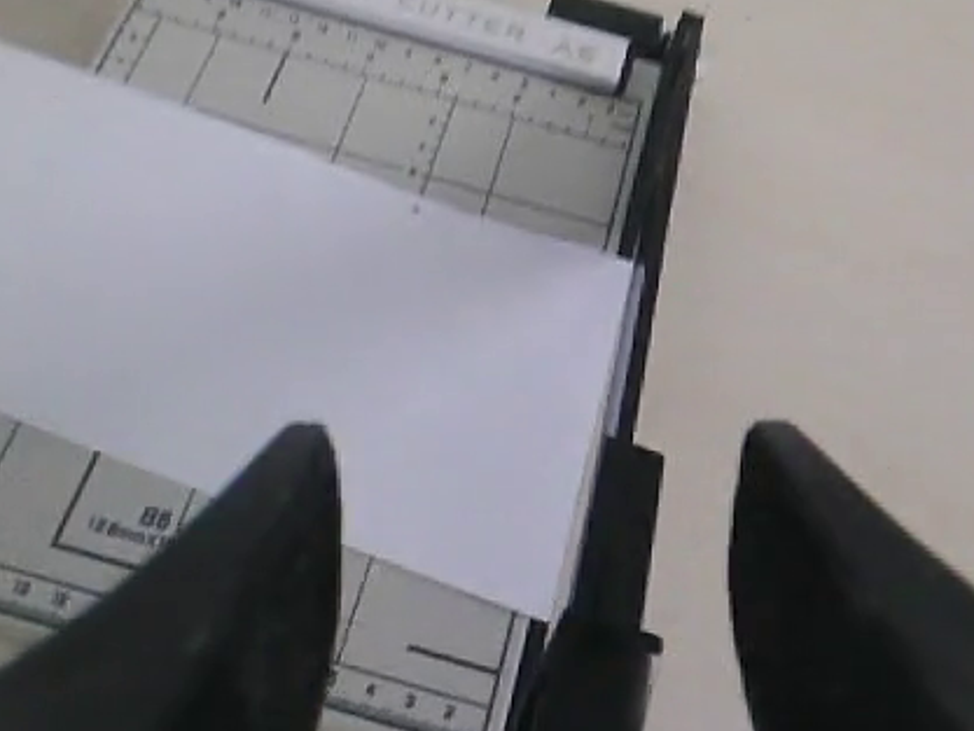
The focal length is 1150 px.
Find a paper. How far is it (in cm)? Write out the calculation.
Position in the image: (92, 258)
Edge pixels: (135, 464), (251, 133)
Apparent size = sqrt((251 - 135)^2 + (464 - 133)^2) = 351 px
Physical size ≈ 10.7 cm
Distance from the camera = focal length * physical size / apparent size = 1150 * 10.7 / 351 = 35.1 cm
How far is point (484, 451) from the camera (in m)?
0.324
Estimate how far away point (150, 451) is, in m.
0.313
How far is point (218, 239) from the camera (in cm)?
34.7
